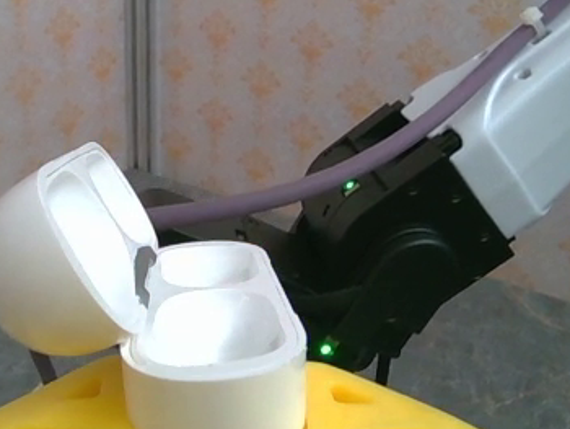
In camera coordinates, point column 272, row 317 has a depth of 7.3 cm.
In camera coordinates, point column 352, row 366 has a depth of 29.2 cm.
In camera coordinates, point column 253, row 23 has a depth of 83.6 cm.
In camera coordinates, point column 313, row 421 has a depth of 7.4 cm.
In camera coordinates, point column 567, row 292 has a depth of 78.1 cm.
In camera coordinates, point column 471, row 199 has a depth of 25.3 cm.
